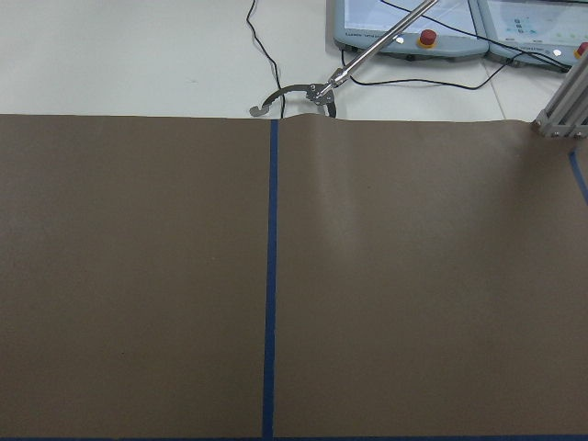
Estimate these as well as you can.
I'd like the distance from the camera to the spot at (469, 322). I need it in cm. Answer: 44 cm
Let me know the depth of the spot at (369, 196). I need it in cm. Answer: 52 cm
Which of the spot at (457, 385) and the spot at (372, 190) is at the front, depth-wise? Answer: The spot at (457, 385)
